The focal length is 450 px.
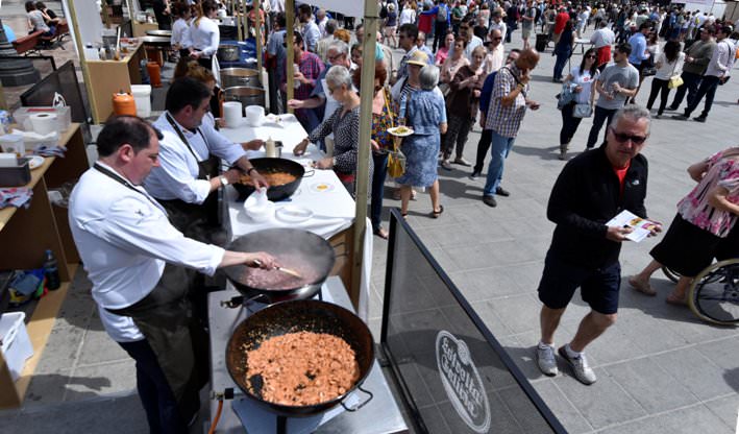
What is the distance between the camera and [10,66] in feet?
32.0

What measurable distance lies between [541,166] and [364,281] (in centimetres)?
541

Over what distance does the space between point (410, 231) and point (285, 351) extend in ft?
3.05

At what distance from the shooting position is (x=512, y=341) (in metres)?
3.85

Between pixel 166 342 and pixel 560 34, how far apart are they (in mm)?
15666

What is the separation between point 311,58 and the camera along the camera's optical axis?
690cm

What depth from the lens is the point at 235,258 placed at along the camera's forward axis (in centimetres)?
226

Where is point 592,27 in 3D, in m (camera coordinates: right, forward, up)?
(14.10, 28.59, 11.96)

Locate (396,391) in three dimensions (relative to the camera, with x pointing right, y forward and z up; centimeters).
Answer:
(19, 317, -122)

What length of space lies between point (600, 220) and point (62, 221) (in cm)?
480

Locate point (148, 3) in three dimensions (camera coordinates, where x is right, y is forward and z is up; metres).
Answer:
(-9.53, 19.50, 9.19)

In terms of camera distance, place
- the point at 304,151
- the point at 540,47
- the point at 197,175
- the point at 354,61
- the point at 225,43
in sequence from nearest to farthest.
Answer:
the point at 197,175
the point at 304,151
the point at 354,61
the point at 225,43
the point at 540,47

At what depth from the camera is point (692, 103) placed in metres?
11.0

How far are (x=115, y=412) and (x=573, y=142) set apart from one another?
872 cm

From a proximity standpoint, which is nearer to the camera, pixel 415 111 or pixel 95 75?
pixel 415 111

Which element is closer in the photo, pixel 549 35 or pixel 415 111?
pixel 415 111

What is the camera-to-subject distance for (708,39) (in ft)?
32.8

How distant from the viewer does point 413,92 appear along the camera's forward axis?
4988 mm

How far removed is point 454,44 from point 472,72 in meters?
1.13

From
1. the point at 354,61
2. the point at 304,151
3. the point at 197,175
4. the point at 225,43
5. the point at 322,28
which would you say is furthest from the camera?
the point at 322,28

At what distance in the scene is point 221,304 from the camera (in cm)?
244

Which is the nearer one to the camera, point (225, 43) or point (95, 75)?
point (95, 75)

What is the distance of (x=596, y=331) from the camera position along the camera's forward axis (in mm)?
3291
